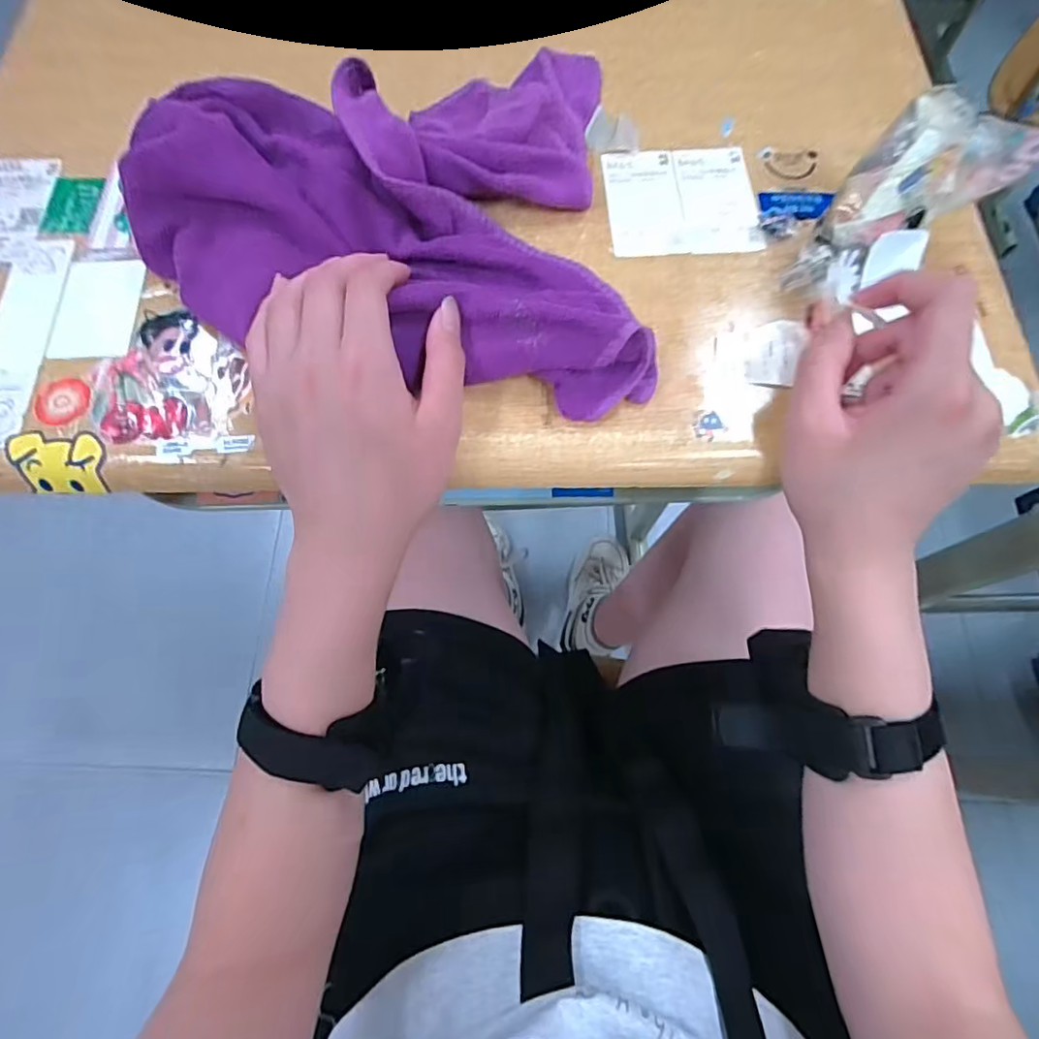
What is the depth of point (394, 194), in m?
0.26
